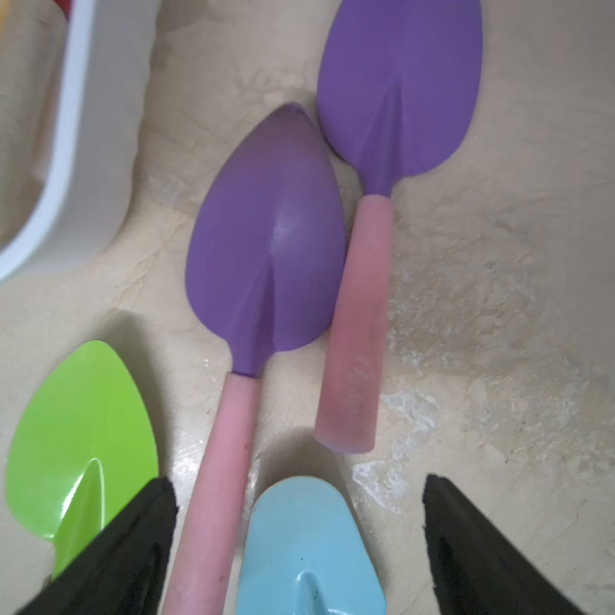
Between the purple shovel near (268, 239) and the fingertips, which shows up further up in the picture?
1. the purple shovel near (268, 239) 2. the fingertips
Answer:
1
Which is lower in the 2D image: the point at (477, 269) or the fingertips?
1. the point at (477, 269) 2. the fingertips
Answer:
2
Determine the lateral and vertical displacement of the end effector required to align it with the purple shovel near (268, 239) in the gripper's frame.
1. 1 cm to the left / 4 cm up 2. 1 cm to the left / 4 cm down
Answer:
1
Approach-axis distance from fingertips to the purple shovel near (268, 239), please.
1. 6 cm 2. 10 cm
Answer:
2
